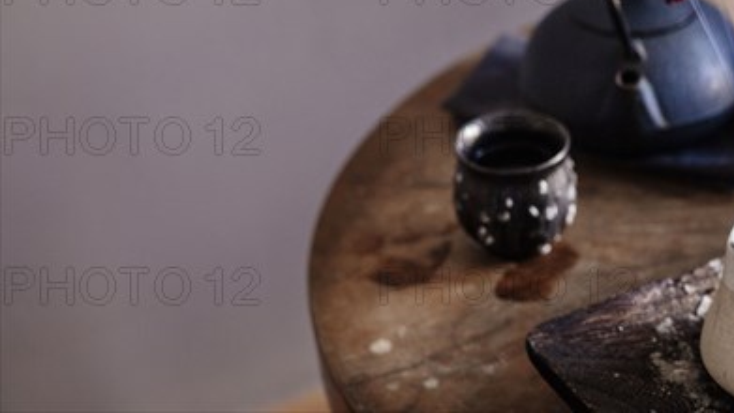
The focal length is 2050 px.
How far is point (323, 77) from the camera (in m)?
1.648
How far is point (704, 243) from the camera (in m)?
1.243
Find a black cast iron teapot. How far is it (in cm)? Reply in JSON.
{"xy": [633, 59], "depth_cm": 129.0}
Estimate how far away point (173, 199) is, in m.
1.603
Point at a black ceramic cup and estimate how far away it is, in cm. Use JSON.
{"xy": [515, 183], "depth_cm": 121.3}
